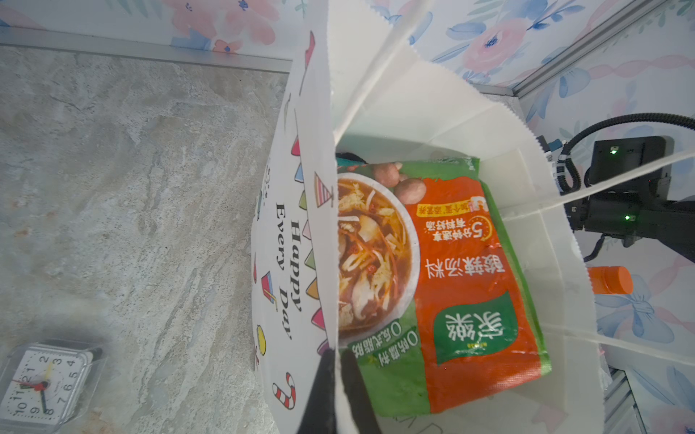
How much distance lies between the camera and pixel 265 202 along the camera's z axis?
16.8 cm

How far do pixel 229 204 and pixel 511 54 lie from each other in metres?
0.695

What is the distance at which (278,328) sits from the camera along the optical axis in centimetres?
14.7

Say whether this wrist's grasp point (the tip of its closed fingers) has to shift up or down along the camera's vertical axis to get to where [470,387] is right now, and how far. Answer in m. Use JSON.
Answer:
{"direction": "down", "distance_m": 0.030}

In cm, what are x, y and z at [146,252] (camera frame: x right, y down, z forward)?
(-22.4, 3.3, 27.7)

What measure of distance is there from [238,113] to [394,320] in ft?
1.128

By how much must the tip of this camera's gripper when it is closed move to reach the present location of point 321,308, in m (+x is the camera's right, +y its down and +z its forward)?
(-0.008, -0.019, 0.000)

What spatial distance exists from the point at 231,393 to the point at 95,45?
0.432 metres

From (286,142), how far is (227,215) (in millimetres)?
230

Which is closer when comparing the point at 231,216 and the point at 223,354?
the point at 223,354

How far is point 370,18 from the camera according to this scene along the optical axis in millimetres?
101

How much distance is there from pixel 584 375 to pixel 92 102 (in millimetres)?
501

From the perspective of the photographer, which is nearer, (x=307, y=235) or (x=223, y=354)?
(x=307, y=235)

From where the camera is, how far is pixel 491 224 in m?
0.152

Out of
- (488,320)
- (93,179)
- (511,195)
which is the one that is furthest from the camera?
(93,179)

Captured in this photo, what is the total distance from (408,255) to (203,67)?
38.3 centimetres

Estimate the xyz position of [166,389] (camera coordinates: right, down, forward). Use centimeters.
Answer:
(-18.9, 16.8, 25.9)

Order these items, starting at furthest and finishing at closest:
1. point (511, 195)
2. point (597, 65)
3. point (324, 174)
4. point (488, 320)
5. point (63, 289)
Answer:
1. point (597, 65)
2. point (63, 289)
3. point (511, 195)
4. point (488, 320)
5. point (324, 174)

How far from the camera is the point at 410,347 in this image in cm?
13.3

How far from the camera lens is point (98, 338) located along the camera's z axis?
246 mm

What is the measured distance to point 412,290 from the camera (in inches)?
5.55

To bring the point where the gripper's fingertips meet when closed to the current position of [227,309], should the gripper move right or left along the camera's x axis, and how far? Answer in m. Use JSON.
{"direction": "left", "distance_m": 0.140}

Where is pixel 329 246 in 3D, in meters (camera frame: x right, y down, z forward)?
(-0.005, 0.009, 0.088)

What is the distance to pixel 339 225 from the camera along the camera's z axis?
154 mm

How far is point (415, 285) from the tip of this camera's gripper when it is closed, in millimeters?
66

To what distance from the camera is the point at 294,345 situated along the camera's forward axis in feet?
0.402
